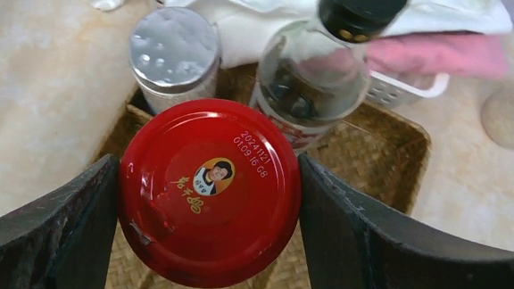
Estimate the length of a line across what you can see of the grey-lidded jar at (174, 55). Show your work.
Real size ~ 5.7 cm
Opposite edges: (132, 69), (219, 42)
Size in the image = sqrt((219 - 132)**2 + (69 - 42)**2) = 91 px
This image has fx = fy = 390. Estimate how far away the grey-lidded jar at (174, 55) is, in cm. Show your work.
Depth = focal length * real size / size in the image = 390 * 5.7 / 91 = 24.4 cm
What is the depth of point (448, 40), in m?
0.31
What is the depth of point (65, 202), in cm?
9.4
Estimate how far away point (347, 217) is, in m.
0.09
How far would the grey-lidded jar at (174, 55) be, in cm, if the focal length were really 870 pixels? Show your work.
Depth = focal length * real size / size in the image = 870 * 5.7 / 91 = 54.5 cm
